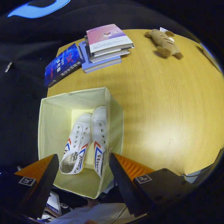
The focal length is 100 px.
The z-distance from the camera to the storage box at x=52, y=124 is 27.7 cm.
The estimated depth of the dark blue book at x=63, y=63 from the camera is 39.2 cm.
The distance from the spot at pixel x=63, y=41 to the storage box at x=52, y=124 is 75.5 cm.
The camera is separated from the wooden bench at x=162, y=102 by 30.6 cm.
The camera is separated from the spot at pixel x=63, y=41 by 54.6 cm.
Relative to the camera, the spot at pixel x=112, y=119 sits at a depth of 19.0 cm.
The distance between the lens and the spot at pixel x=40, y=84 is 77.6 cm.
